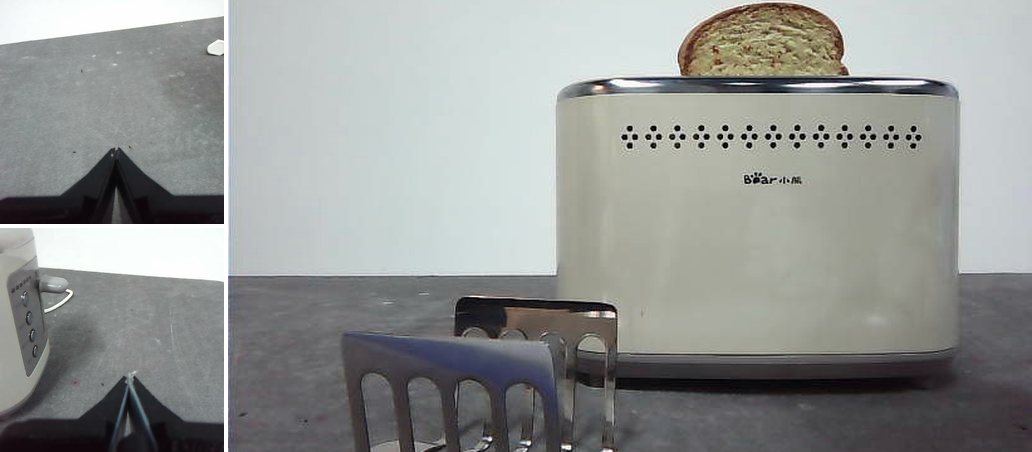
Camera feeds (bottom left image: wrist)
How far apart are the fingertips and the grey lever knob at pixel [53, 284], in centimetres?
=> around 16.6 centimetres
